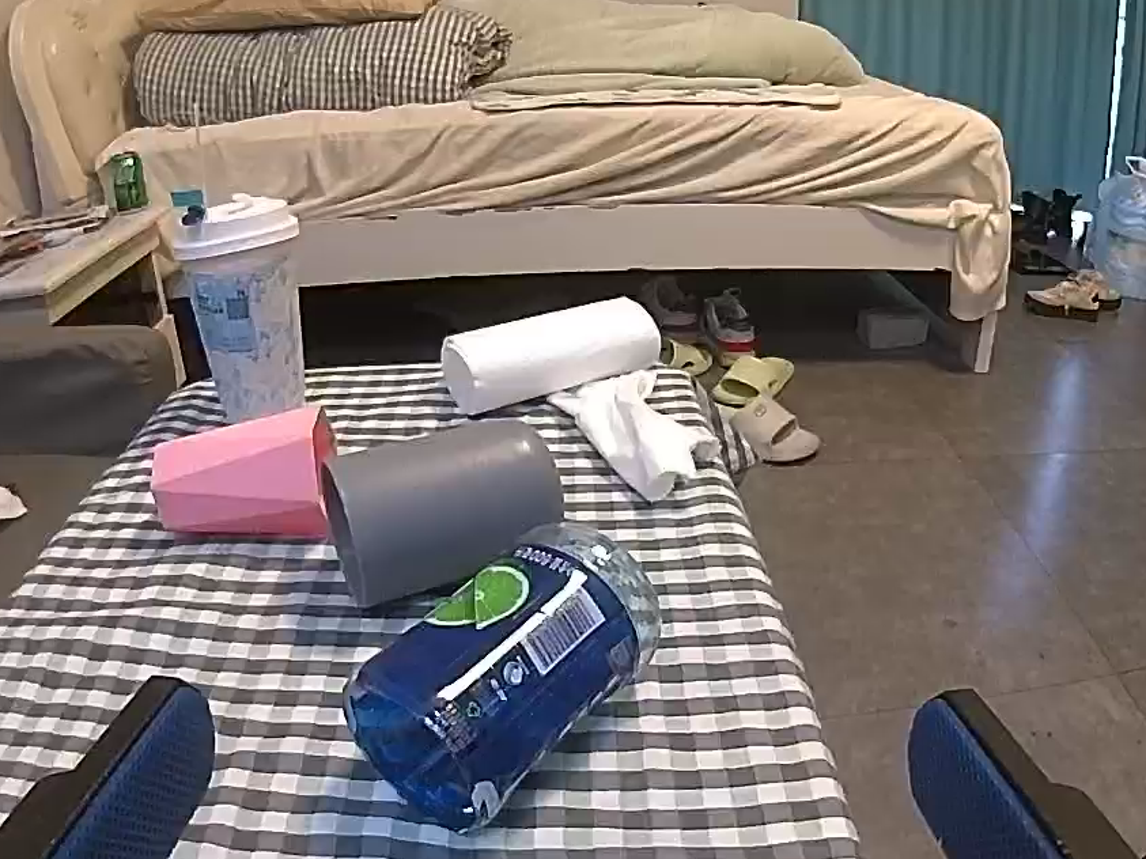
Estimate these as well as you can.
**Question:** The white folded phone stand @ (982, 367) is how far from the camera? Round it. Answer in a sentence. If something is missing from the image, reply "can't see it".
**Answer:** can't see it

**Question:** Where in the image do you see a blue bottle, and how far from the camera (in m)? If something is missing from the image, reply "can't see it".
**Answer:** (505, 674), 0.26 m

